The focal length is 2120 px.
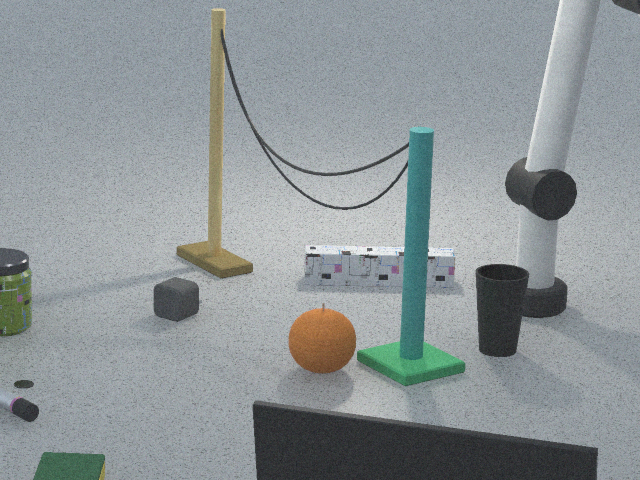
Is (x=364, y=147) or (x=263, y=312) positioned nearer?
(x=263, y=312)

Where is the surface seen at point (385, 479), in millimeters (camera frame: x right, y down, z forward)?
(60, 218, 1935)

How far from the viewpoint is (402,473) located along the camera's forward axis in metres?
1.926

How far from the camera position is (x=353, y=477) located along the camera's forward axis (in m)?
1.944

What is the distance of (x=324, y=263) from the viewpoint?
9.338 feet

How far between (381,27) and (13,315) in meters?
1.946

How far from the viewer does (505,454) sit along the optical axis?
188.3cm

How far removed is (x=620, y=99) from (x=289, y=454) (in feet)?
6.823

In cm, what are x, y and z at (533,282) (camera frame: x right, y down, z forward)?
(27.8, 5.5, 276.1)

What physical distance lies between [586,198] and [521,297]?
71.7cm

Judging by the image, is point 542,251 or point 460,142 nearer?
point 542,251

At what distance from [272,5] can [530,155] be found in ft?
6.419

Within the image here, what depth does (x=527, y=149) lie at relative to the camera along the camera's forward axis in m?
3.547

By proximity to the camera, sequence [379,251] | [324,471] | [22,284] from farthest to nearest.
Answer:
[379,251], [22,284], [324,471]

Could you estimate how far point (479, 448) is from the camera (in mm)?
1888

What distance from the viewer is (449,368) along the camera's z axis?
2549 millimetres

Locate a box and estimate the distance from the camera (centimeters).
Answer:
(372, 266), 285.0 centimeters

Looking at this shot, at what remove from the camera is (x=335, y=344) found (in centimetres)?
251.1
